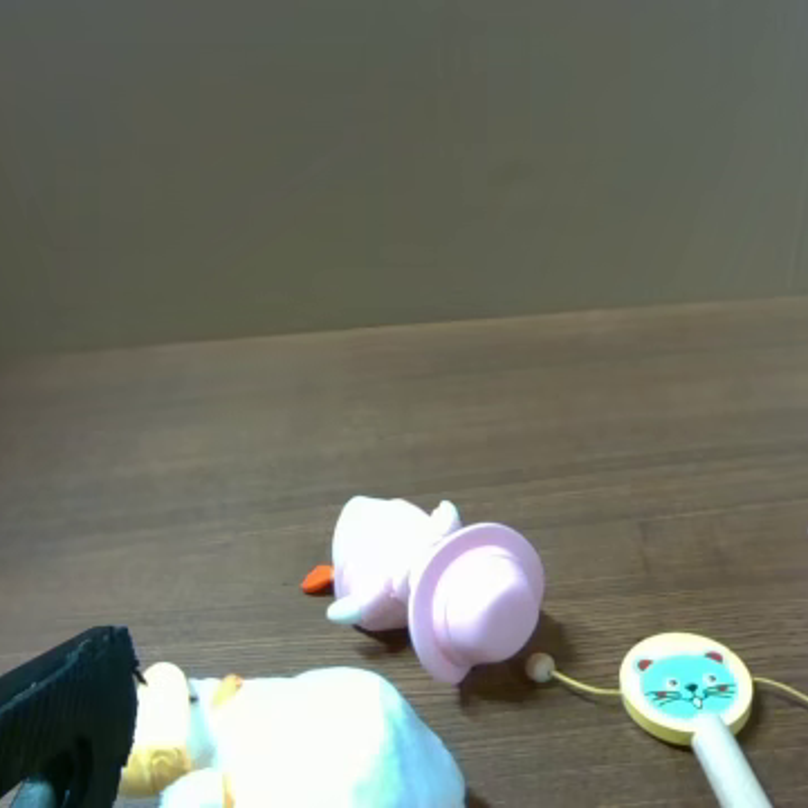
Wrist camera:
how far is the plush @ (315, 739) away from the gripper tips
[mm] Digits only.
Answer:
140
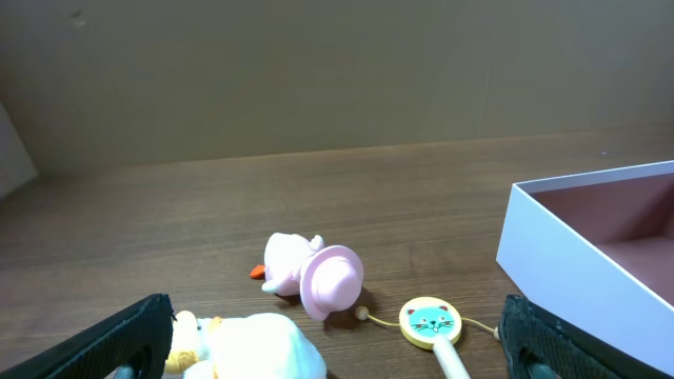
how far is the pink hatted toy away from the gripper tips
[mm] Digits only.
Answer:
189
